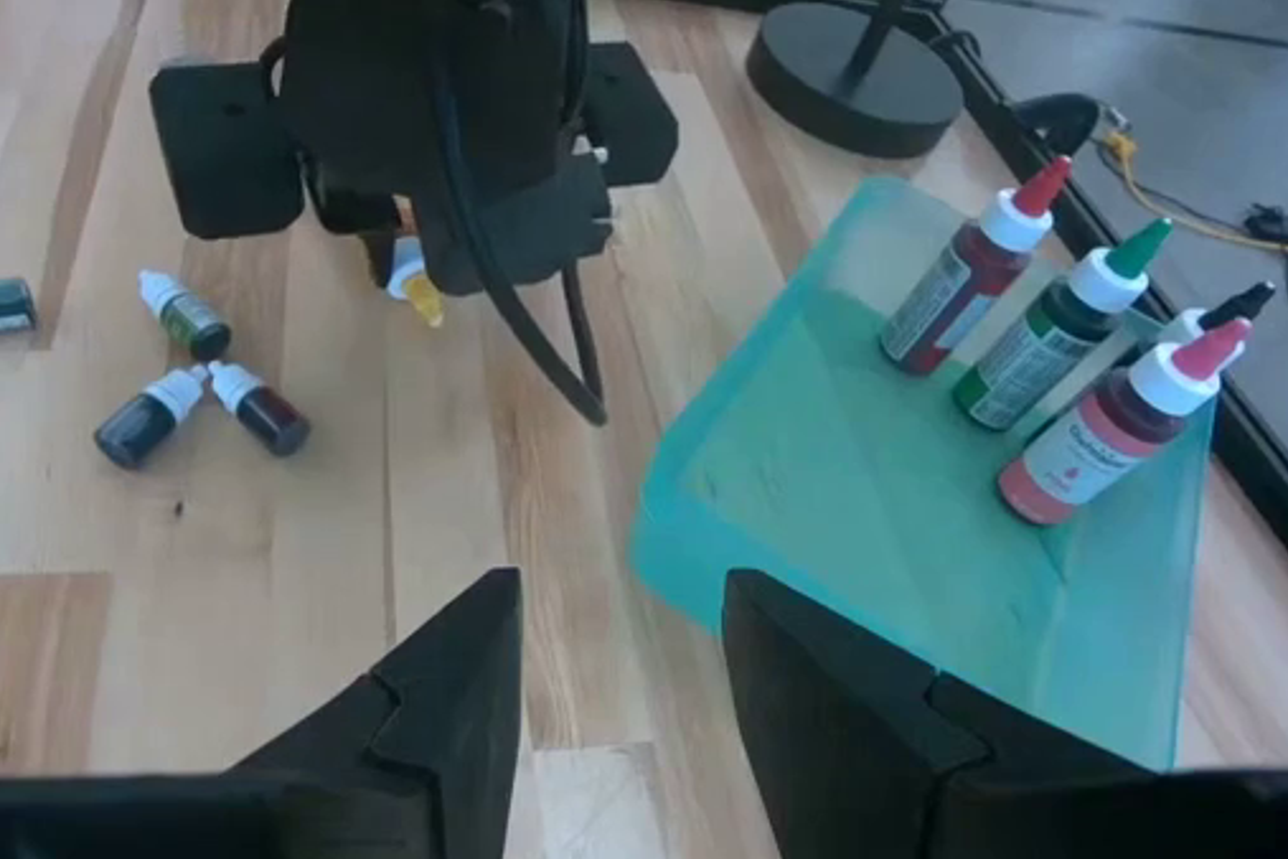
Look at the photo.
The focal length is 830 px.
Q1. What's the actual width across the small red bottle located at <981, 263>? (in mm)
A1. Probably around 34 mm.

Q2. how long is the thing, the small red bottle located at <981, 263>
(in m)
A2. Approximately 0.116 m.

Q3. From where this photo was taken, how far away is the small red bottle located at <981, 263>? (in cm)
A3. The camera is 37.5 cm from the small red bottle located at <981, 263>.

